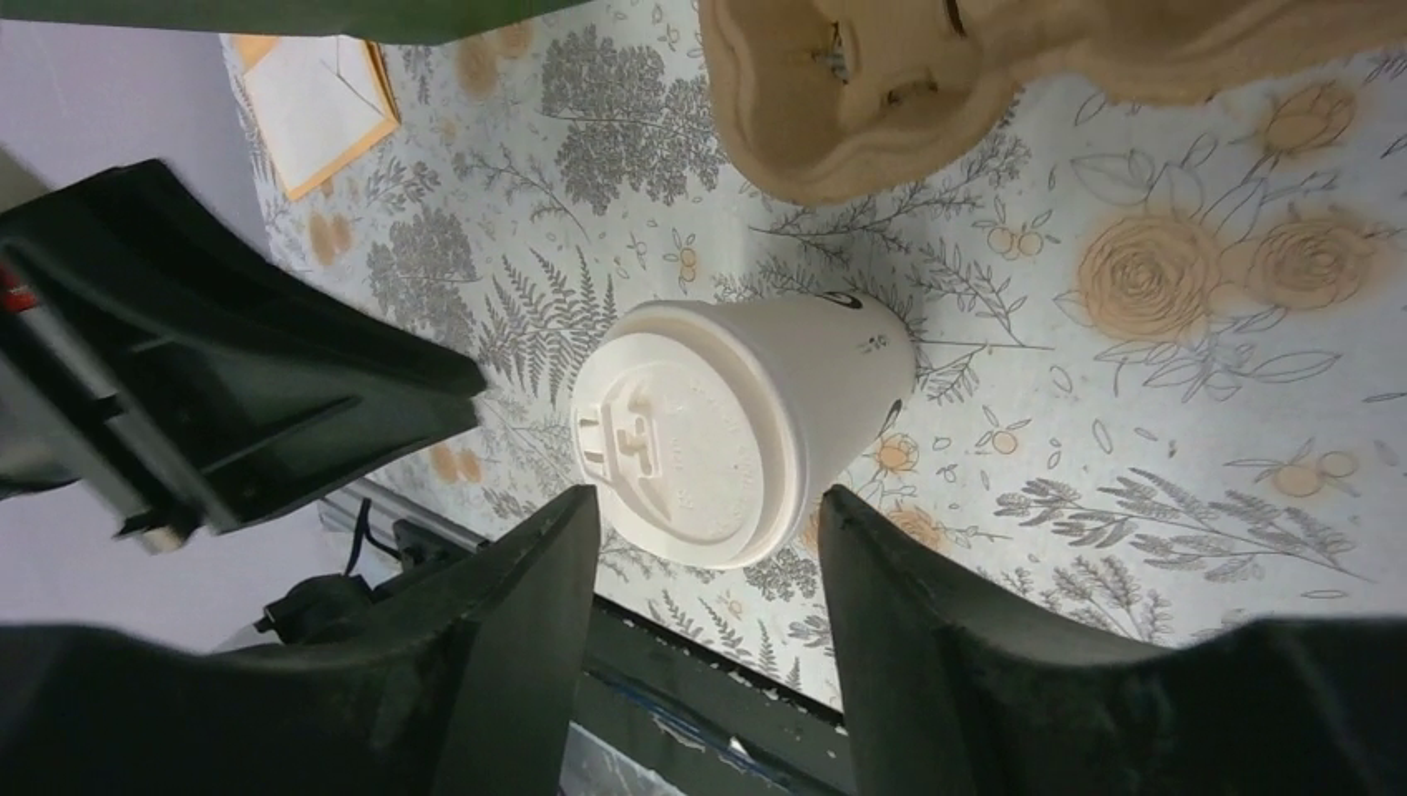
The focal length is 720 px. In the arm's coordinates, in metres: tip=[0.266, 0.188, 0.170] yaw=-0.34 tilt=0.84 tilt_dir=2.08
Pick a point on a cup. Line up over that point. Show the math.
Cup: at (735, 397)
Going straight down, the gripper lands at: (995, 333)
Offset right in the picture ≈ -0.029 m
Offset up in the picture ≈ 0.002 m
Picture right, in the arm's axes = (cos(yaw), sin(yaw)) = (cos(-0.34), sin(-0.34)) = (0.943, -0.333)
Picture up, in the arm's axes = (-sin(yaw), cos(yaw)) = (0.333, 0.943)
Move = offset right × picture right + offset up × picture up = -0.029 × (0.943, -0.333) + 0.002 × (0.333, 0.943) = (-0.027, 0.012) m
Target = tip + move = (0.266, 0.188) + (-0.027, 0.012) = (0.239, 0.200) m
Length of the move = √((-0.027)² + 0.012²) = 0.030 m
Already lined up (within 0.02 m)? 0.030 ≥ 0.02, so no
